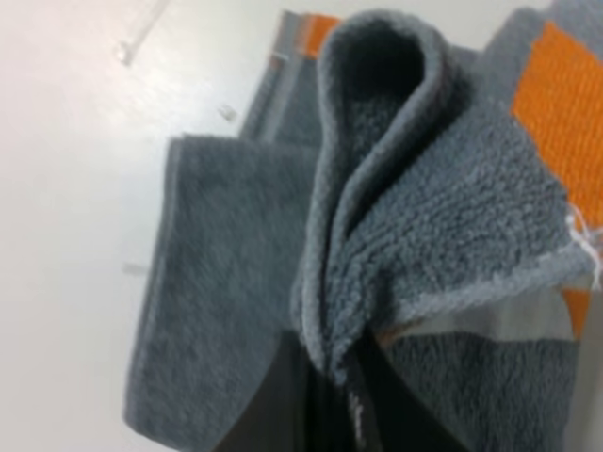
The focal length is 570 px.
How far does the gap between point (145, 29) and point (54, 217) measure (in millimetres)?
95

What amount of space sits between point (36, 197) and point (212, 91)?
0.094 m

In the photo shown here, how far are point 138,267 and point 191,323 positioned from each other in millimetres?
42

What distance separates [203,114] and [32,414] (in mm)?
157

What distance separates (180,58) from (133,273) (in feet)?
0.325

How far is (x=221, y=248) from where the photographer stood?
236 millimetres

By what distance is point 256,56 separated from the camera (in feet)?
0.842

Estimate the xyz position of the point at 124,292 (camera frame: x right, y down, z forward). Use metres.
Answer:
(-0.079, 0.029, 0.257)

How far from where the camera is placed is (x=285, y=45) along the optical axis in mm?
247

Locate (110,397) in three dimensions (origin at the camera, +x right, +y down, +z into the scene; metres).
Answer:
(-0.085, 0.076, 0.257)

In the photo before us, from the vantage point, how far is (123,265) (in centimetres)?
25.8

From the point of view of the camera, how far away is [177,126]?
10.23 inches

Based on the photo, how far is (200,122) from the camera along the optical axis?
0.260 meters

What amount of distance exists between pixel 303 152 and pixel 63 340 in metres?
0.138

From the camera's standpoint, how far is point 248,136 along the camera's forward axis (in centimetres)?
24.7

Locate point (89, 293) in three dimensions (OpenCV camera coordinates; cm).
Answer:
(-9.5, 3.0, 26.0)

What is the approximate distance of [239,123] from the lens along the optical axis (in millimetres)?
253

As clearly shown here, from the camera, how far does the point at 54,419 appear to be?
261 mm
